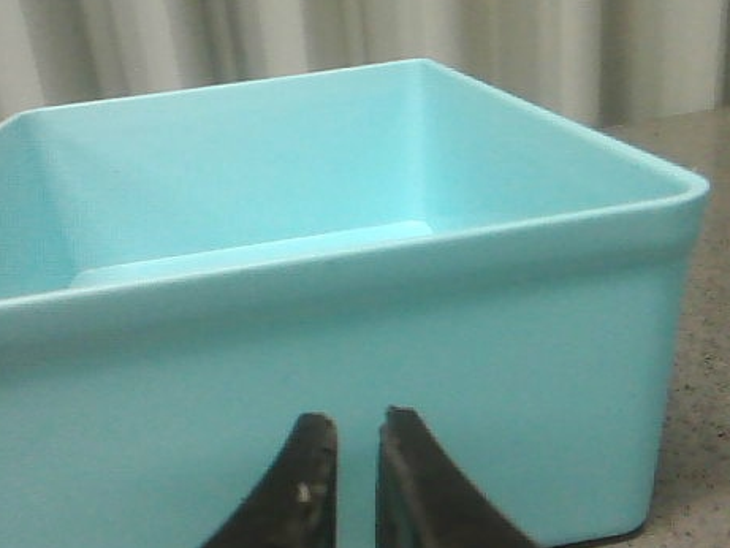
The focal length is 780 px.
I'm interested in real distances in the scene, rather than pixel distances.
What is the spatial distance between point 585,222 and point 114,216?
34.9 cm

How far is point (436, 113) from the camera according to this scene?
438 millimetres

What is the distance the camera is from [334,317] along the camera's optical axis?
7.06 inches

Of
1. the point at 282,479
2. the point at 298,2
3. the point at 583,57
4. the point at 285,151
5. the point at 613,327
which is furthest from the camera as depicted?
the point at 583,57

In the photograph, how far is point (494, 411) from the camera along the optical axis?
0.649 feet

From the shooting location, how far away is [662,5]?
703 millimetres

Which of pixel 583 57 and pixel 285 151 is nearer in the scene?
pixel 285 151

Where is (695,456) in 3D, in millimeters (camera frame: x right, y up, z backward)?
(108, -60, -259)

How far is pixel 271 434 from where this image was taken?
0.190 meters

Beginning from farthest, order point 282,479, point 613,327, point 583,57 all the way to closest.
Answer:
point 583,57 > point 613,327 > point 282,479

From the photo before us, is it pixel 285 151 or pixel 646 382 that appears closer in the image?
pixel 646 382

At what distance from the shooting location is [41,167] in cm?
44.4

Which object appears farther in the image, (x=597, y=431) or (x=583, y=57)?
(x=583, y=57)

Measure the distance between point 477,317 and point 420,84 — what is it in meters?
0.303

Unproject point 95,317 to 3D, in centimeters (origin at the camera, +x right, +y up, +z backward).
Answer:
(-5.9, -1.0, -17.0)

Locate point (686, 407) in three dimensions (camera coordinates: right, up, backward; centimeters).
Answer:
(11.6, -4.8, -28.5)

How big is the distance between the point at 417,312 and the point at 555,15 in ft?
1.865

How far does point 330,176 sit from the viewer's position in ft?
1.568

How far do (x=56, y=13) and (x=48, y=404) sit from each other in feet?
1.709

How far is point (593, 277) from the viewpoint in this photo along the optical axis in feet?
0.615

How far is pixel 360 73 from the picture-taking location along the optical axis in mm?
460

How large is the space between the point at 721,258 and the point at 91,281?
1.143ft

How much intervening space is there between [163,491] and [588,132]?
0.558 feet
